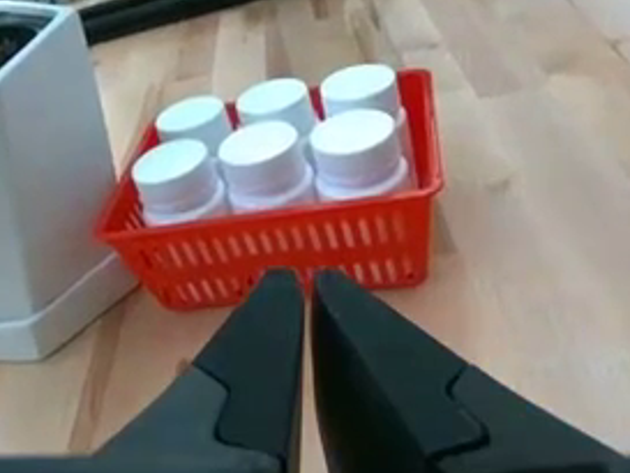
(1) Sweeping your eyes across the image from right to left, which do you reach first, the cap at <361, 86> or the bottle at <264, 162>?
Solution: The cap
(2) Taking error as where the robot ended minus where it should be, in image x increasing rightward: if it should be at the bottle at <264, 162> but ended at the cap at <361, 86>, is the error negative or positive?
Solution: Positive
